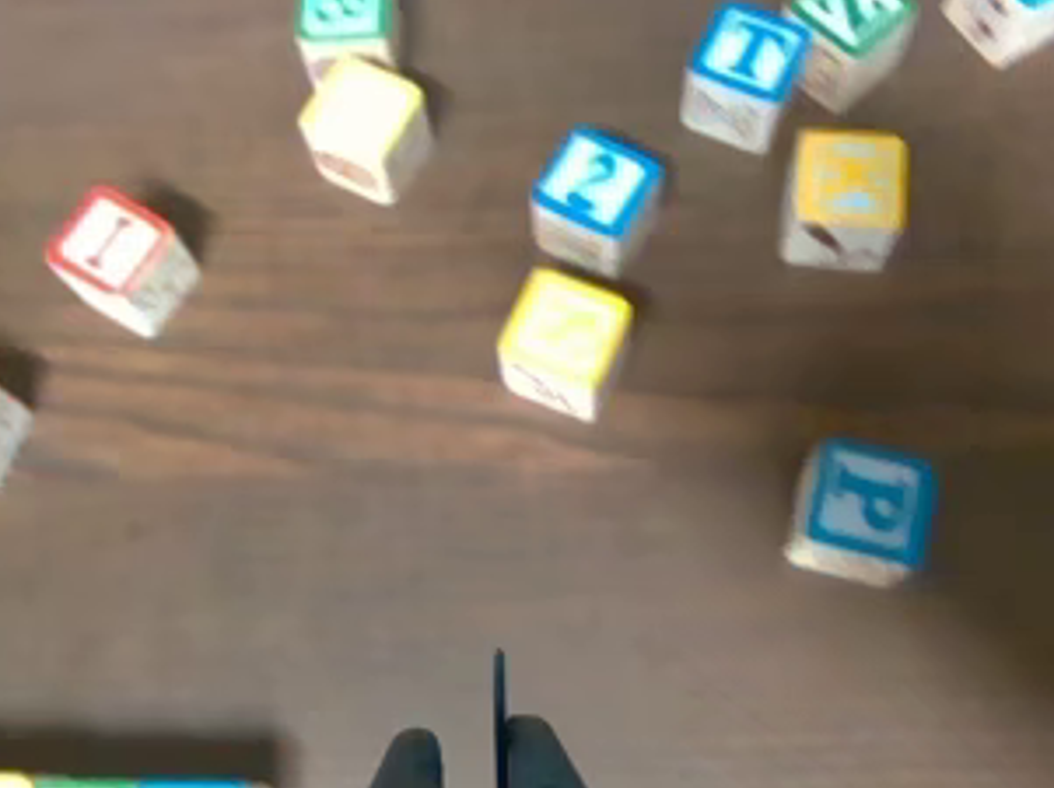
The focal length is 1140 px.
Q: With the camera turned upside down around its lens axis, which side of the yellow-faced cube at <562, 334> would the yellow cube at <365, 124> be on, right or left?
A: right
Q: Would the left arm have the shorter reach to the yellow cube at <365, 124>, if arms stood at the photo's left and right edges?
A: yes
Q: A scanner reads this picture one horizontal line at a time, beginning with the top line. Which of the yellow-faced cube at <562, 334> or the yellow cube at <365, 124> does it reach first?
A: the yellow cube
